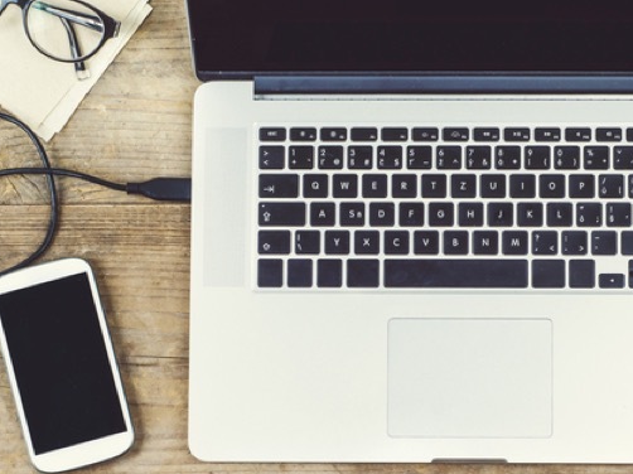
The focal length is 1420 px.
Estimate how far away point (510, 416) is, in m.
0.90
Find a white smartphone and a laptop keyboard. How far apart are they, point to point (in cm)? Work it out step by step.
White smartphone: pixel (61, 366), depth ≈ 91.5 cm
Laptop keyboard: pixel (472, 208), depth ≈ 90.3 cm
Offset across the image ≈ 28.3 cm
Depth offset = 91.5 - 90.3 = 1.2 cm
Straight-line distance = sqrt(offset across the image^2 + depth offset^2) = sqrt(28.3^2 + 1.2^2) = 28.3 cm
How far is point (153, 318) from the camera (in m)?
0.94
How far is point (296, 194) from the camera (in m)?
0.91
